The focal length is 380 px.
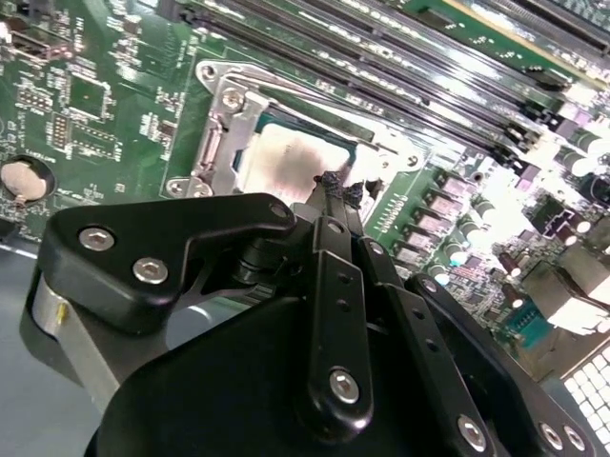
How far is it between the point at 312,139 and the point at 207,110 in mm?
46

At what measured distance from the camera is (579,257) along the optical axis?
0.594 feet

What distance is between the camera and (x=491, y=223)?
17.5 centimetres

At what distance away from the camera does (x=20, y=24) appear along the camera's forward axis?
138 mm

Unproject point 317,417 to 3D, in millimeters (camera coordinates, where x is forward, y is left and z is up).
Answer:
(58, -2, -30)

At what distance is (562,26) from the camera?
0.13 m

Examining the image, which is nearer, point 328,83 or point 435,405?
point 435,405

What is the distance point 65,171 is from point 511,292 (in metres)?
0.23

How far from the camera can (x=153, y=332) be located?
0.07m

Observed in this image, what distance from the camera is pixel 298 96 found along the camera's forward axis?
153mm

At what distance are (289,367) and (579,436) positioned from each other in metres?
0.07

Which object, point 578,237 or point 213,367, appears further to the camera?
point 578,237

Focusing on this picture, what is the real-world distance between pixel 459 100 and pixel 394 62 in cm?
3.2

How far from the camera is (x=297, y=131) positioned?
15.5 cm

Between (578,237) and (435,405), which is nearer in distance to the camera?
(435,405)

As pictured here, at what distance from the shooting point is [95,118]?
0.16m

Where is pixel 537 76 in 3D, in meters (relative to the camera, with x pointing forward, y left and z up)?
(0.137, -0.086, 0.055)

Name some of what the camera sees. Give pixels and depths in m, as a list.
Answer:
- cpu cover (243, 107): 0.152 m
